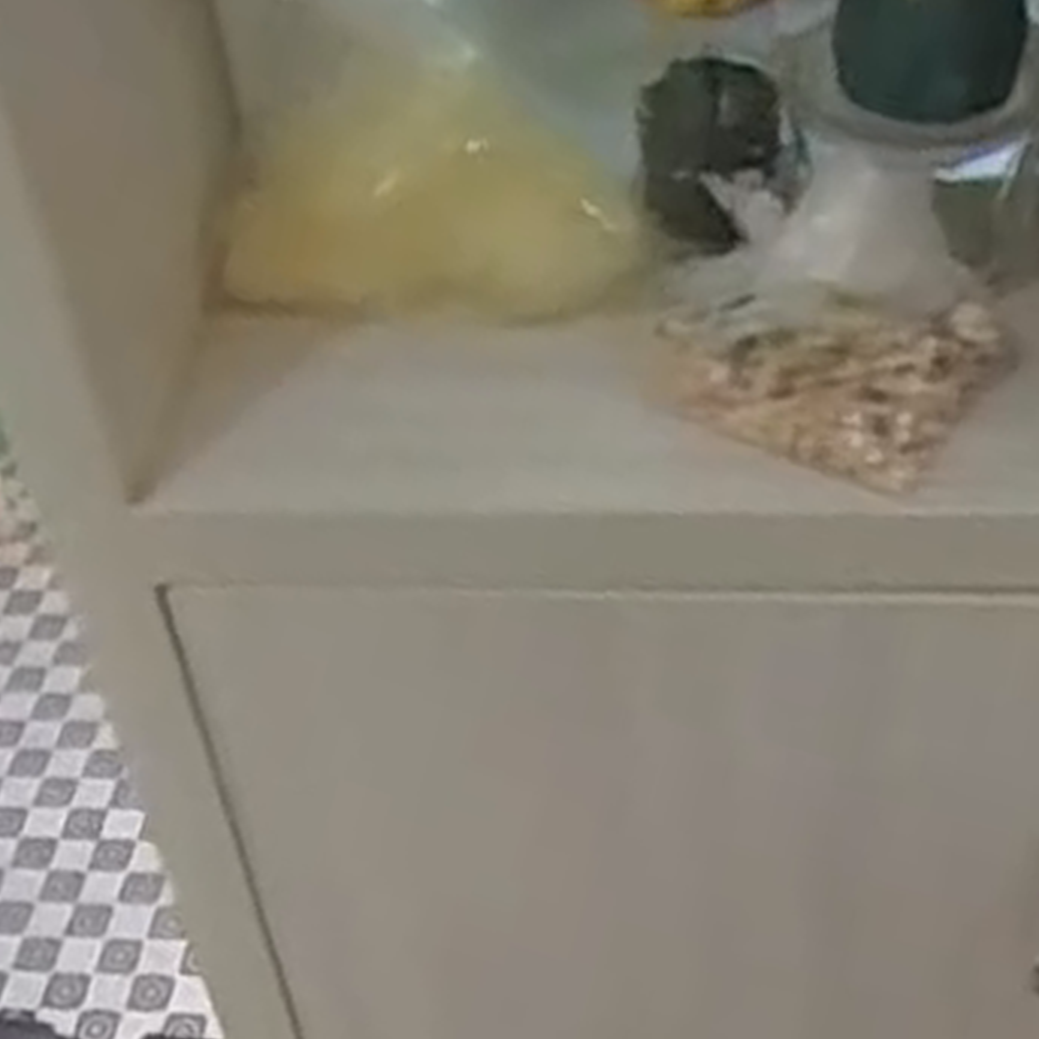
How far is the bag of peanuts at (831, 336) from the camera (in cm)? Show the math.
Edge pixels: (679, 268), (997, 370)
Real size ≈ 11.7 cm
Size in the image = √((997 − 679)² + (370 − 268)²) = 334 px
Focal length ≈ 1950 px
Depth = focal length × real size ÷ size in the image = 1950 × 11.7 ÷ 334 = 68.3 cm
